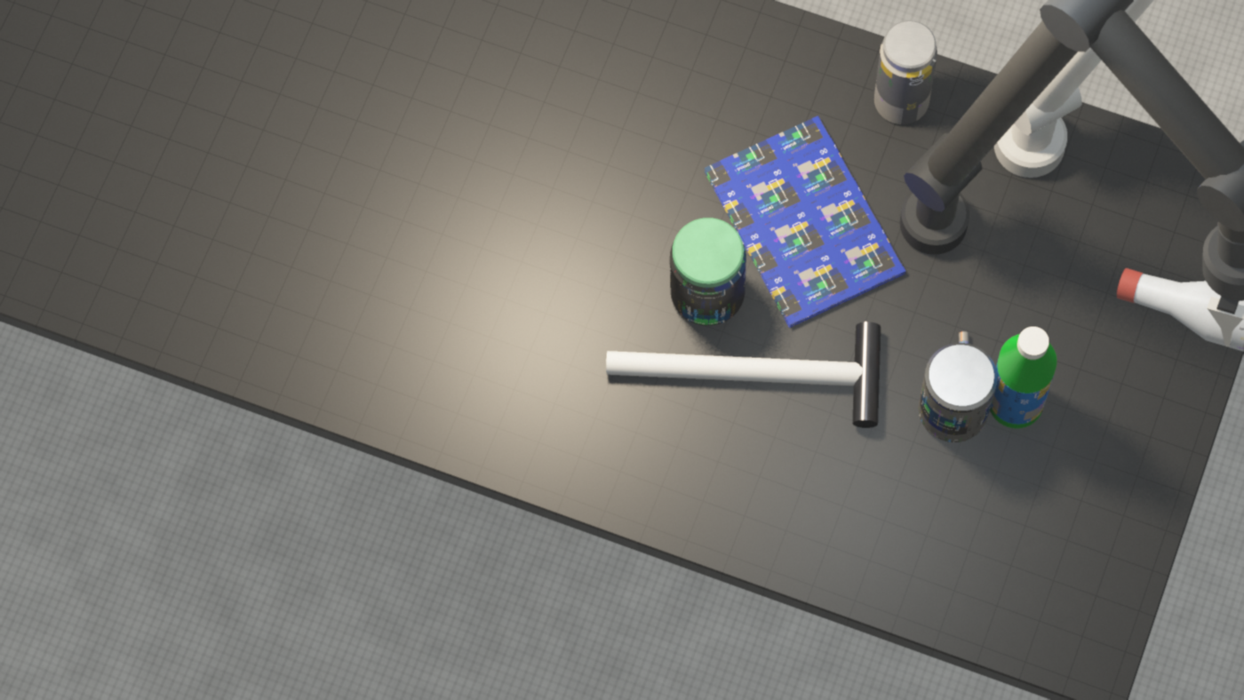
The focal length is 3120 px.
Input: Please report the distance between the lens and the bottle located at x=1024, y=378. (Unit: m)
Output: approximately 3.16m
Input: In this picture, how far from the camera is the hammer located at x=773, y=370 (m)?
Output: approximately 3.29m
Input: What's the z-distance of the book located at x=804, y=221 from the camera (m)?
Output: approximately 3.36m
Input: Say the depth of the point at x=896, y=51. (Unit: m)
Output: approximately 3.28m
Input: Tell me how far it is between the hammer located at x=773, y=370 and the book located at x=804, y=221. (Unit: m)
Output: approximately 0.18m
